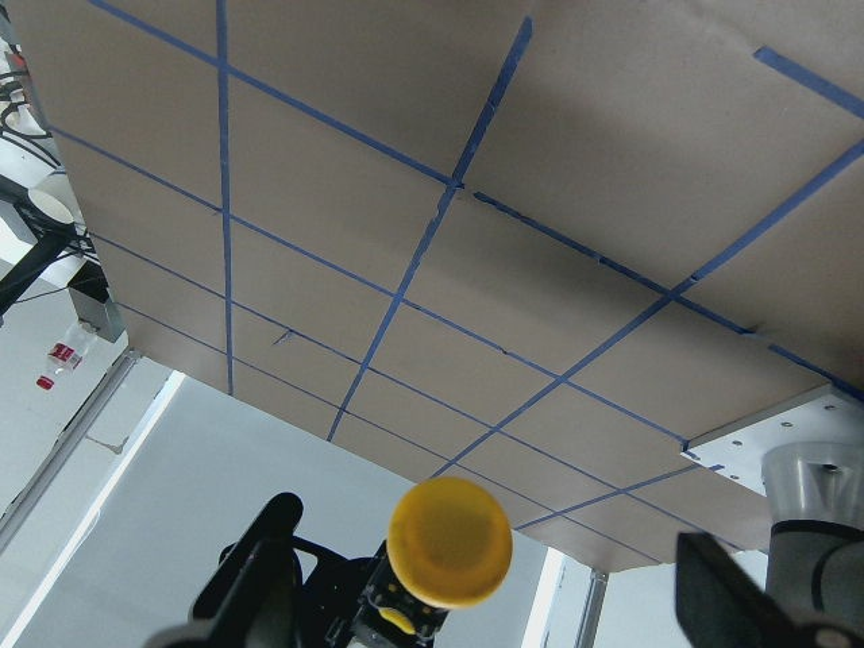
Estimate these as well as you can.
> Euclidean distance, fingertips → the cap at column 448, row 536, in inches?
1.7
